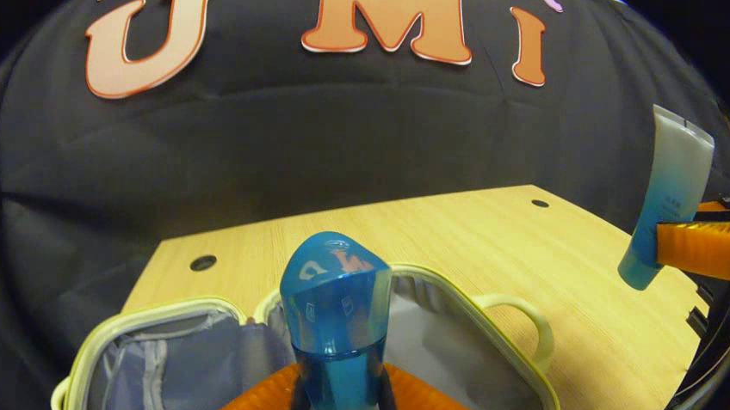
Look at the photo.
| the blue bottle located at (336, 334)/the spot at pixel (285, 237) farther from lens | the spot at pixel (285, 237) |
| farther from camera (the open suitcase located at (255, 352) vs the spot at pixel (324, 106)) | the spot at pixel (324, 106) |
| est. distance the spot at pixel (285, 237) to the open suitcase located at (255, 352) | 37.6 cm |
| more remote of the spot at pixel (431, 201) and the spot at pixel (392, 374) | the spot at pixel (431, 201) |
